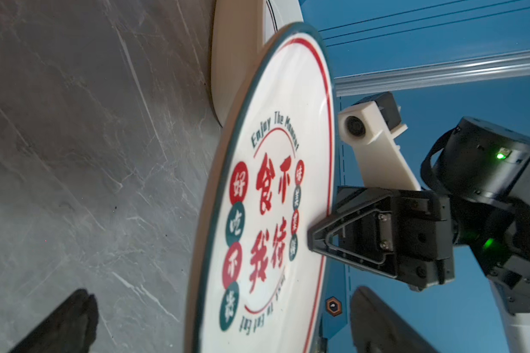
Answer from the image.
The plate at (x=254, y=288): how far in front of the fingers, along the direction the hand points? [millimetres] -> 17 millimetres
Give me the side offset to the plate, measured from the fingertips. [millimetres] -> right by 14 millimetres
